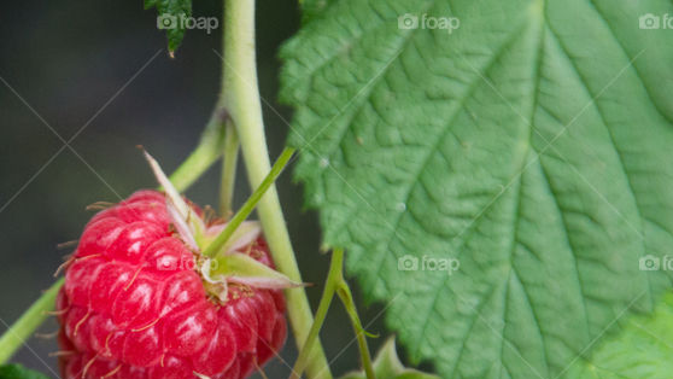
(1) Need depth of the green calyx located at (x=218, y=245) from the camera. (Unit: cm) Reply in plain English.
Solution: Estimated at 13.2 cm.
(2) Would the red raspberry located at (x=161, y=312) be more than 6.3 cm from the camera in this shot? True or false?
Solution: True
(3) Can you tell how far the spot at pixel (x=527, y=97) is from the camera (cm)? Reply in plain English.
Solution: Estimated at 10.4 cm.
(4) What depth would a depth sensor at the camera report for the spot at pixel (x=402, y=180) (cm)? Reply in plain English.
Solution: Approximately 10.7 cm.
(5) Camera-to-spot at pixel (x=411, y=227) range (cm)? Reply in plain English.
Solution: Its depth is about 10.7 cm.
